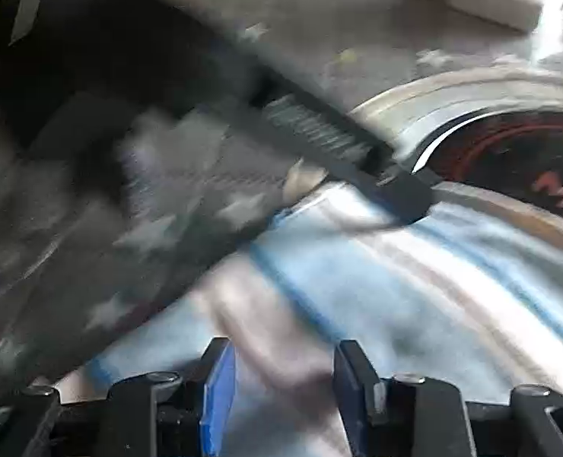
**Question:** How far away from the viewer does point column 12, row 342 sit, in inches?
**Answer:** ~7.6 inches.

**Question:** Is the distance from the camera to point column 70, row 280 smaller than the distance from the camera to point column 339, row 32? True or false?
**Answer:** True.

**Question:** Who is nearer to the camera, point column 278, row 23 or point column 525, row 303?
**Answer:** Point column 525, row 303.

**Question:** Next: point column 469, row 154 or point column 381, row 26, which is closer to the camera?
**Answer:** Point column 469, row 154.

